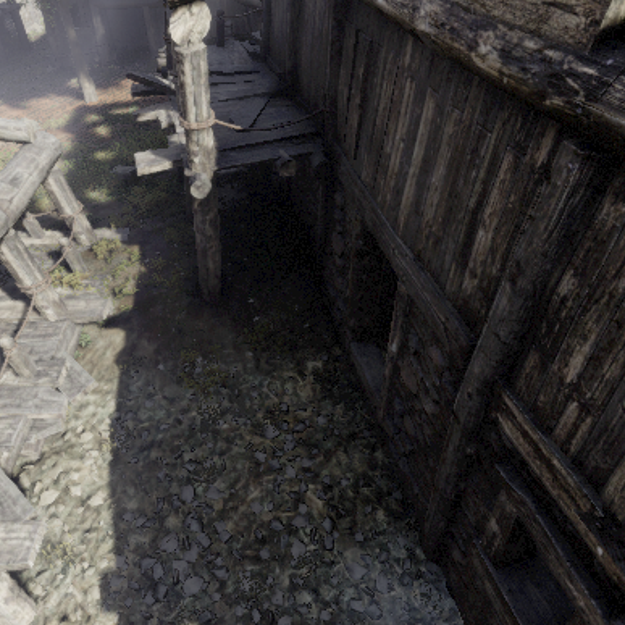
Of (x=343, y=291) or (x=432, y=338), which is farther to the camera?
(x=343, y=291)

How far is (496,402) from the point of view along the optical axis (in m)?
4.60

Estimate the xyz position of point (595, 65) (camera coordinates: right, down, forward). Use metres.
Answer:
(1.70, -1.50, 3.12)

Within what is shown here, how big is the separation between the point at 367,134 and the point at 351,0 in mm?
1706

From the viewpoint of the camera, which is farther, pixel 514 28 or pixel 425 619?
pixel 425 619

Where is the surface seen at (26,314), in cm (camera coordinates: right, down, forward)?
(-505, 1, 886)

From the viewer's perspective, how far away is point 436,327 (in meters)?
5.46

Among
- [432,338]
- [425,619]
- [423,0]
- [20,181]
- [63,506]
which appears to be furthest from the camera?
[20,181]

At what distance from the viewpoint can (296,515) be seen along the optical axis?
7.70 metres

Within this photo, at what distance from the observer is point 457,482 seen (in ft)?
18.1

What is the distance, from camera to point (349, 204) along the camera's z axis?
763cm

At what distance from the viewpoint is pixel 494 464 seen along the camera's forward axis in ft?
15.3

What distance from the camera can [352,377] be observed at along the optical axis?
936 cm

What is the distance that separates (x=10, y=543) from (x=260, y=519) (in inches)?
127

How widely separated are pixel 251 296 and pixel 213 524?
3.77 meters

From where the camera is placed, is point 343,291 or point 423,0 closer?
point 423,0

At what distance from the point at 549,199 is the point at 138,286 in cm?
803

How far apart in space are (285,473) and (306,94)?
642cm

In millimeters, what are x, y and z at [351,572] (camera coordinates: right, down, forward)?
(496, 3467, 7259)

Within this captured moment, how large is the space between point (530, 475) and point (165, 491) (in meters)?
5.44

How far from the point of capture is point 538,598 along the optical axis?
4.98m

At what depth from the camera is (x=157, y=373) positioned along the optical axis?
9.11 metres

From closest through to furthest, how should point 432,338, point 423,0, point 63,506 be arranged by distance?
point 423,0 → point 432,338 → point 63,506
